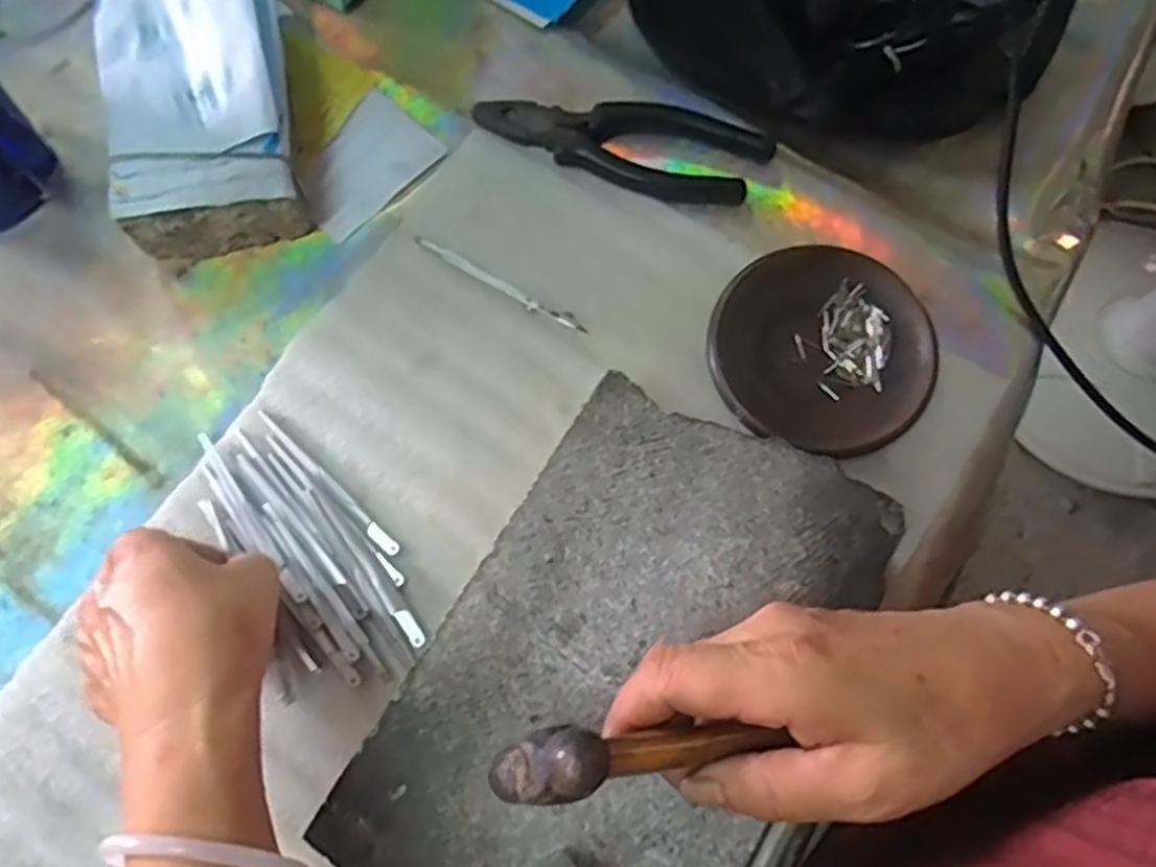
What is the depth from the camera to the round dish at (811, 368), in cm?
40.2
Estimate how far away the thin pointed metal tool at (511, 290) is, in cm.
41.6
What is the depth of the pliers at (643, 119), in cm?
43.4
